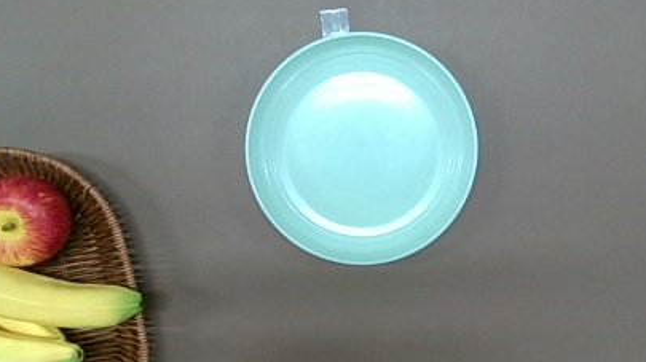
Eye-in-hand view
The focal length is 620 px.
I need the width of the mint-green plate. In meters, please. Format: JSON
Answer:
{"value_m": 0.197}
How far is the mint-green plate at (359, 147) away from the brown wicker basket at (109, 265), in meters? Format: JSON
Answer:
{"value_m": 0.245}
